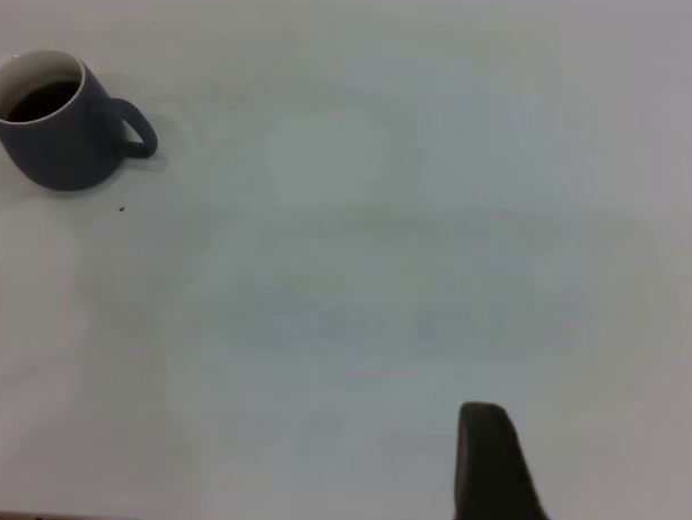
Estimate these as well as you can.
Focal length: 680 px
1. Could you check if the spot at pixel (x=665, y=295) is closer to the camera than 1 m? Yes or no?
yes
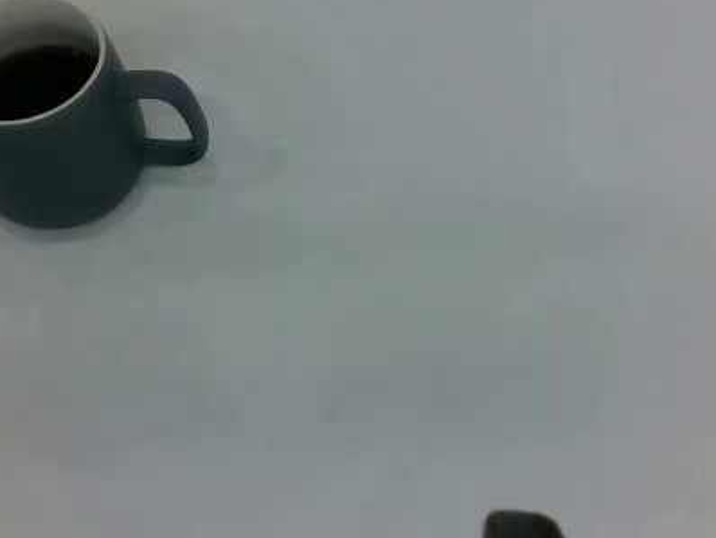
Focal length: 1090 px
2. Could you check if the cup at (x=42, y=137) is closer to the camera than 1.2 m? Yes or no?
yes
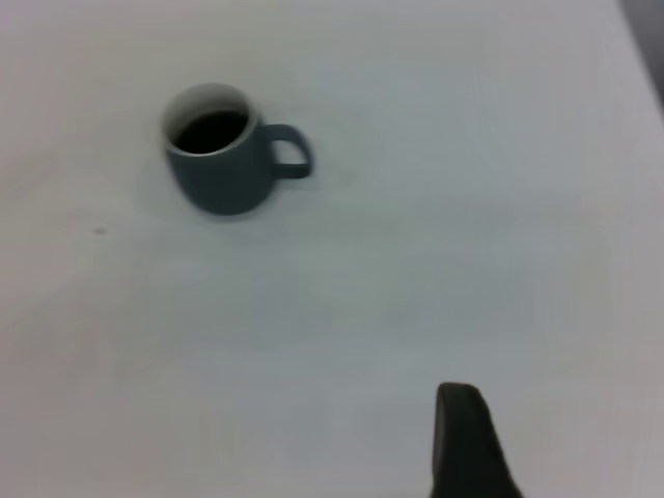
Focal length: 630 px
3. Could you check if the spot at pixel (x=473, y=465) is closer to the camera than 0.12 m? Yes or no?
yes
